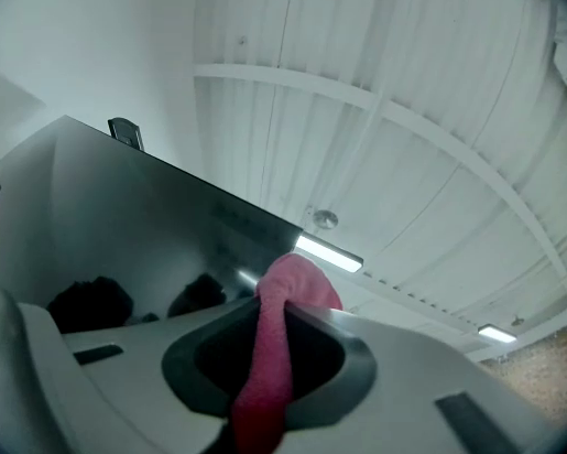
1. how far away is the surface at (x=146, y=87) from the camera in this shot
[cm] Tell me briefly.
Measured from the camera, the surface at (x=146, y=87) is 70.4 cm away.
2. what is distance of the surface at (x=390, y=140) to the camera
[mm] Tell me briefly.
From the lens, the surface at (x=390, y=140) is about 971 mm away.
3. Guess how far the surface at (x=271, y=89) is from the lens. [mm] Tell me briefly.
The camera is separated from the surface at (x=271, y=89) by 1041 mm.
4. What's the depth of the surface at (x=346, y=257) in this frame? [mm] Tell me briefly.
The surface at (x=346, y=257) appears at a camera distance of 1373 mm.
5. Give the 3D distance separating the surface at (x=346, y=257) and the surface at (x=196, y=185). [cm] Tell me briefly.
Between the surface at (x=346, y=257) and the surface at (x=196, y=185), the distance is 139.2 cm.
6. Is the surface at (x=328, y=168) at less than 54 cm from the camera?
No
